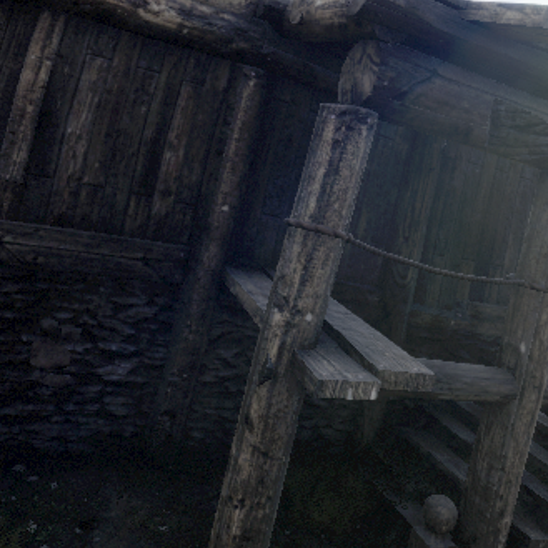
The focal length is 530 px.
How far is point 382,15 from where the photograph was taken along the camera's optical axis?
11.3 feet

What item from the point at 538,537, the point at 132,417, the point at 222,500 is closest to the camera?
the point at 222,500

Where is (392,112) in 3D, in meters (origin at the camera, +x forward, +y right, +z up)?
(3.83, 0.87, 1.20)

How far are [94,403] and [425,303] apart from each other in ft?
13.6

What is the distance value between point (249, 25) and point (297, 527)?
5145 mm

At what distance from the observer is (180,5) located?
5078 millimetres

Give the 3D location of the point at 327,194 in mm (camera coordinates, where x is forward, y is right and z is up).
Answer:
(3719, 374, 575)

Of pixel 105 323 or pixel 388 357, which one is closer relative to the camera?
pixel 388 357

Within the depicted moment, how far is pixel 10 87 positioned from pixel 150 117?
130 centimetres

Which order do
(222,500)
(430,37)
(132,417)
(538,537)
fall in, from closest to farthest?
(430,37)
(222,500)
(538,537)
(132,417)

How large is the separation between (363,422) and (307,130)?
3647 mm

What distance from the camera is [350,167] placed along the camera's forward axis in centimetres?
371

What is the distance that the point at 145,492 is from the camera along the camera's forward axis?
18.2 feet

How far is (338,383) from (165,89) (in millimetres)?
3506

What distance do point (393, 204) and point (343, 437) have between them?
296 cm

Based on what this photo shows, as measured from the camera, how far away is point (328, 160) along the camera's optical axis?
3.72 m

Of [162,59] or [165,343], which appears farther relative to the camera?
[165,343]

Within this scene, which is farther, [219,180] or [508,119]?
[219,180]

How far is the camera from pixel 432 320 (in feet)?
23.0

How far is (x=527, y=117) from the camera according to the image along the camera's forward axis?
4184mm

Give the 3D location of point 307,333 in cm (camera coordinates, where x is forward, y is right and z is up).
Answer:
(382, 23, -41)

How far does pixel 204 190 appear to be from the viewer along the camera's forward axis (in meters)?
5.67

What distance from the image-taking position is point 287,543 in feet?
17.4
